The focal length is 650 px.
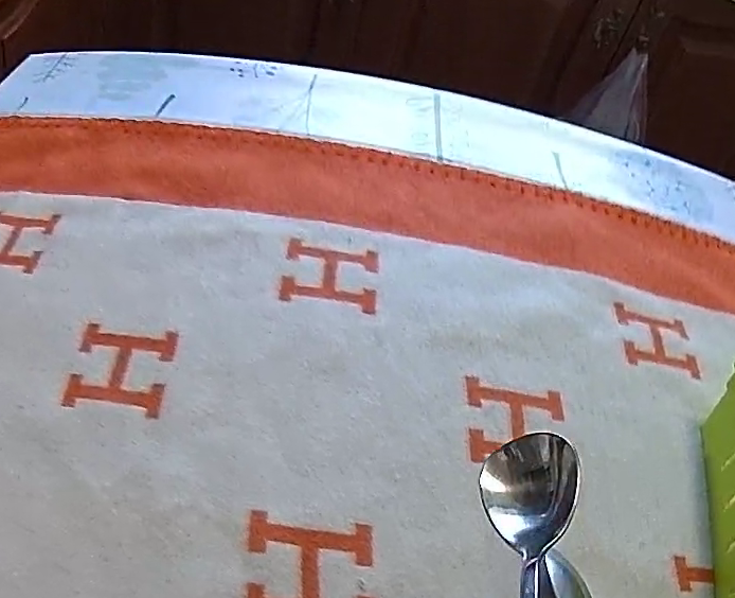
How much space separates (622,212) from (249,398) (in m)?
0.27

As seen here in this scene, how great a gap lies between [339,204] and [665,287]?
0.642 feet

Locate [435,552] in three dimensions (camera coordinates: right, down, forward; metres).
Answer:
(0.024, 0.094, 0.229)

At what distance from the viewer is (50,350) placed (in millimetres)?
270

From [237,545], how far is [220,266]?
14.1 centimetres

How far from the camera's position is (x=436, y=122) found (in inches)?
17.57

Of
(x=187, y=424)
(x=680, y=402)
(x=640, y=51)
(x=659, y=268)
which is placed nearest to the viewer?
(x=187, y=424)

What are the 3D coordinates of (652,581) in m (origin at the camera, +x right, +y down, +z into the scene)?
(0.116, 0.114, 0.229)

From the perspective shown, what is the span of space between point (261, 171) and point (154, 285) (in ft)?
0.34

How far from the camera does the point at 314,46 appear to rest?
36.02 inches

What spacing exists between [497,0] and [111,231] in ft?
2.34

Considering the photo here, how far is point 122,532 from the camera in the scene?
0.718ft

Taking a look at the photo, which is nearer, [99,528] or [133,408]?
[99,528]

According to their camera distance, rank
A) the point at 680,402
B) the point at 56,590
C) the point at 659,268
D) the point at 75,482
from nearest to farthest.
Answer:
the point at 56,590, the point at 75,482, the point at 680,402, the point at 659,268

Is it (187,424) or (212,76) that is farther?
(212,76)

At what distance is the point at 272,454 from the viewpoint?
249mm

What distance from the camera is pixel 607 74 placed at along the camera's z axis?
0.90 meters

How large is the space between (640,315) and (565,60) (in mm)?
681

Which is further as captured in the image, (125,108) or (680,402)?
(125,108)

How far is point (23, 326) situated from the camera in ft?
0.91

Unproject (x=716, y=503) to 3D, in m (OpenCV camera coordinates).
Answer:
(0.156, 0.088, 0.252)

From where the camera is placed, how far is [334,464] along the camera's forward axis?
0.819 feet

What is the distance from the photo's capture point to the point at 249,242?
330 mm
